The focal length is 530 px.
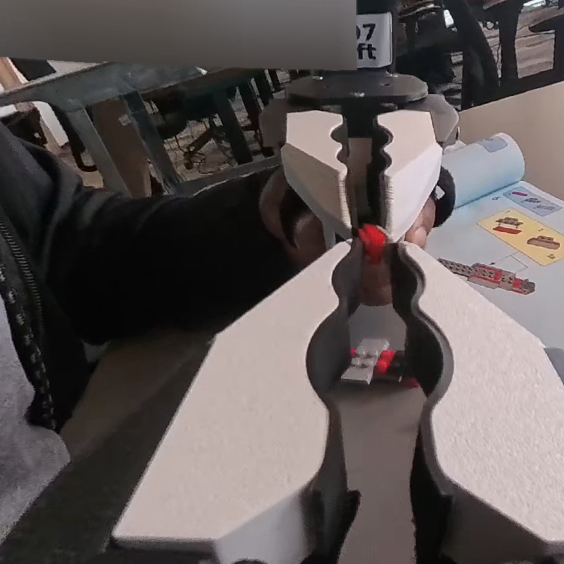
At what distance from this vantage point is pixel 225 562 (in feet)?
0.212

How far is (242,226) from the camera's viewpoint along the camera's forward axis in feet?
1.170

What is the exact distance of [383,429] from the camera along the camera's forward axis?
9.86 inches

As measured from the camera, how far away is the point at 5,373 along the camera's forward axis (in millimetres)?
266

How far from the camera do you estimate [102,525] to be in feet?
0.230

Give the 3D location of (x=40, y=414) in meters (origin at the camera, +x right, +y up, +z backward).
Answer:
(-0.125, -0.072, -0.315)

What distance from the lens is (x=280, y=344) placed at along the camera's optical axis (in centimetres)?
9.7

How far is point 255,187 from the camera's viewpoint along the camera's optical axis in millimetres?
352

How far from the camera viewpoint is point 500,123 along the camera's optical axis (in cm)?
54.9

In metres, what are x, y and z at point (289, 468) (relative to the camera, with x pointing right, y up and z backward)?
(0.002, -0.026, -0.073)

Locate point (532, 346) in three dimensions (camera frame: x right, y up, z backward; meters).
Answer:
(0.046, -0.012, -0.089)

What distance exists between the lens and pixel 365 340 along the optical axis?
298 mm
